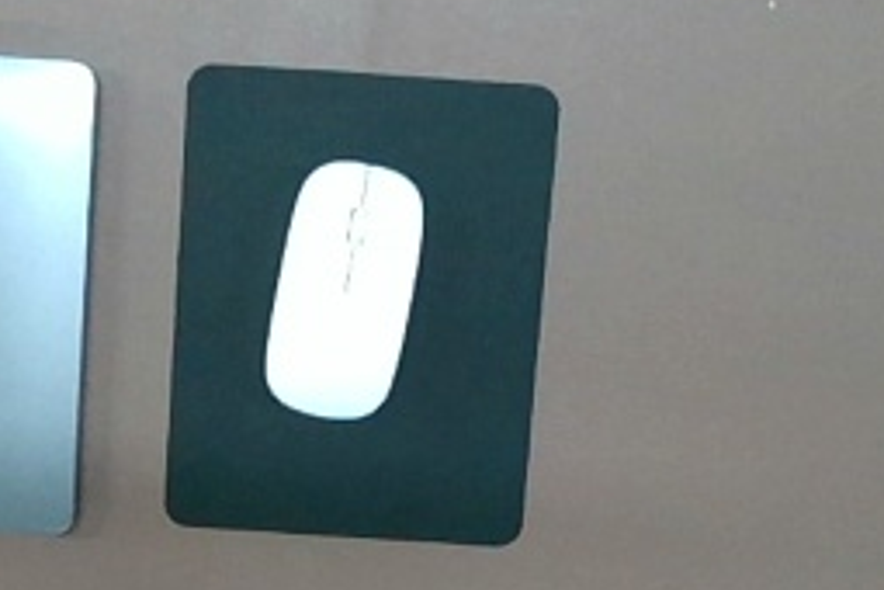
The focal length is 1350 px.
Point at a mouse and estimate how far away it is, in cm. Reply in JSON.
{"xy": [348, 279], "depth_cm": 60.1}
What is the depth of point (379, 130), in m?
0.592
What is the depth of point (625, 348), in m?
0.605
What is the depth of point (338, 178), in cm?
59.5
